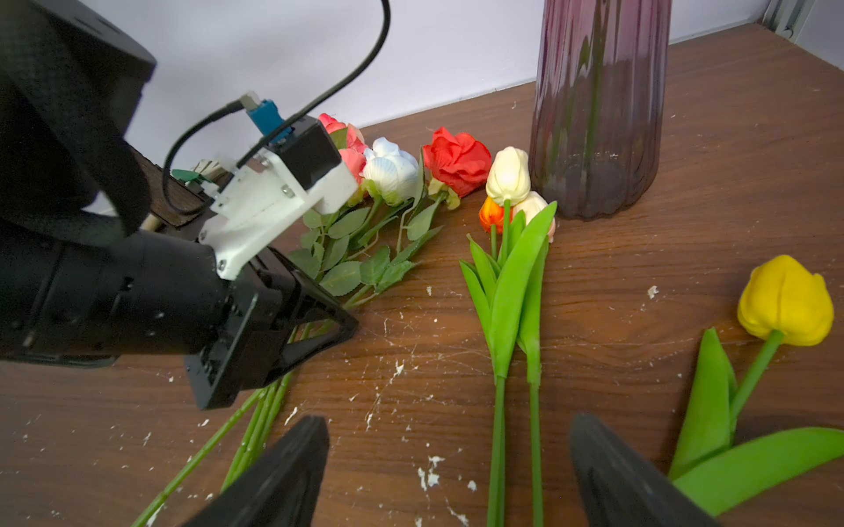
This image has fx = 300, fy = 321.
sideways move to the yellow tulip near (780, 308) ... Right by 17.7 centimetres.
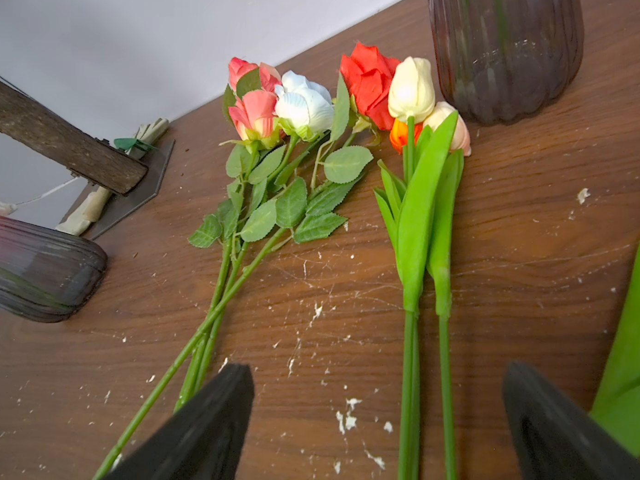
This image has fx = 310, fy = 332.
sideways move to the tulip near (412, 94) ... Right by 2.9 centimetres.
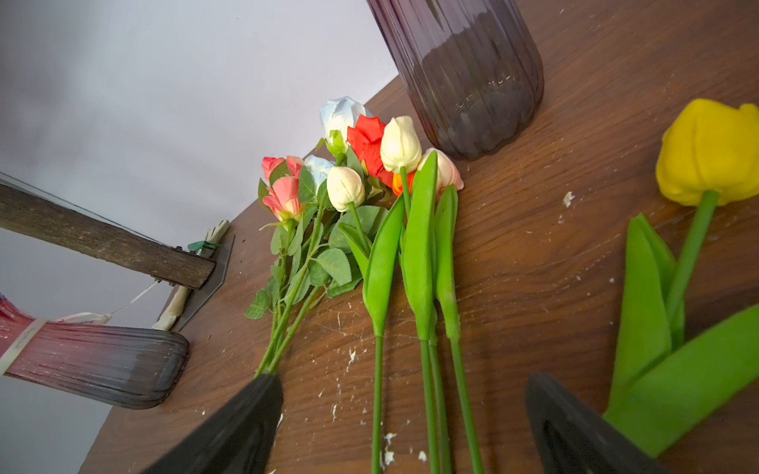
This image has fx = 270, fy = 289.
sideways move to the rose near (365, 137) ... Left by 3.3 centimetres.
